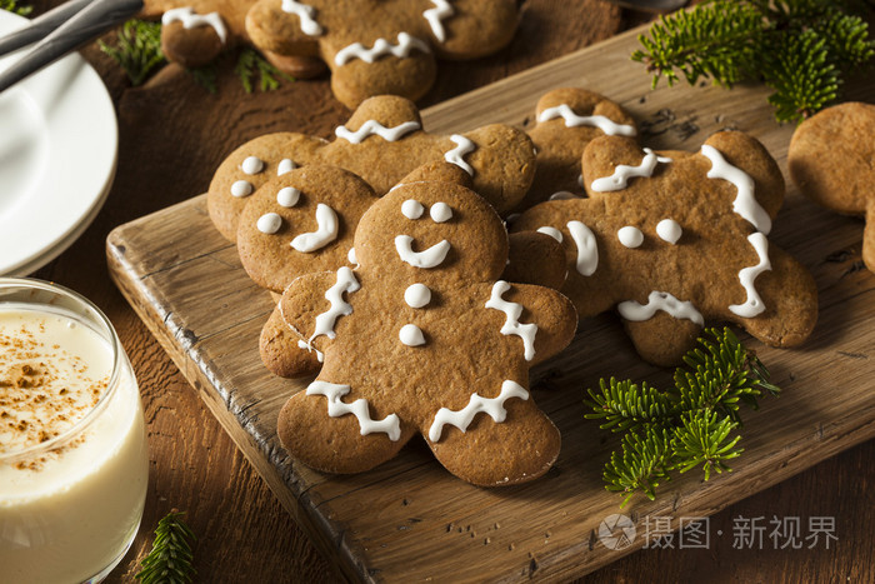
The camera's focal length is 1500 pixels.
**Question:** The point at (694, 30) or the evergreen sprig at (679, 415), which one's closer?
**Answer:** the evergreen sprig at (679, 415)

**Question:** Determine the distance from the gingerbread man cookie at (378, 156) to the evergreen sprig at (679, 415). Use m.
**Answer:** roughly 0.125 metres

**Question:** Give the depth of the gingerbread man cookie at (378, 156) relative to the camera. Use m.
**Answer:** roughly 0.474 metres

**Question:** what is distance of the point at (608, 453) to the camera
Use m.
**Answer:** roughly 0.435 metres

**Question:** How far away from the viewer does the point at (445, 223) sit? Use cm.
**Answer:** roughly 43.4 centimetres

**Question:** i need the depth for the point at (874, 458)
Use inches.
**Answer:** roughly 18.3 inches

